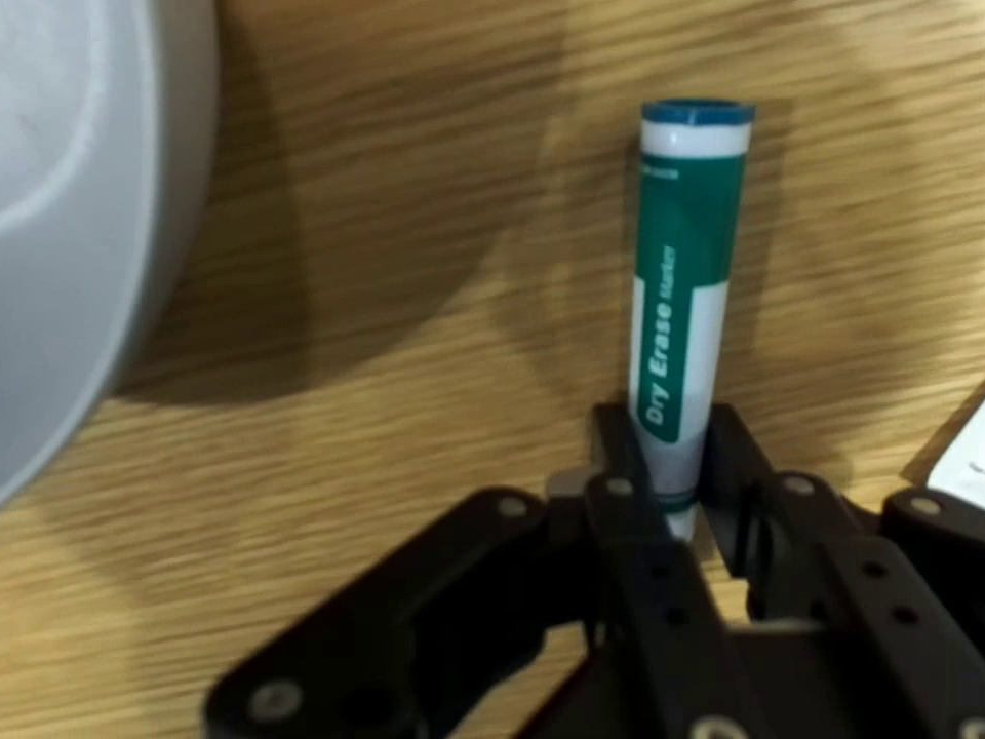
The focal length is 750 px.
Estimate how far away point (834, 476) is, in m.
0.182
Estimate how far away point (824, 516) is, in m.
0.118
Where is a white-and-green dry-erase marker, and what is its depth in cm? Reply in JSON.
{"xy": [695, 129], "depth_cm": 12.3}
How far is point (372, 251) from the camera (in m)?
0.161
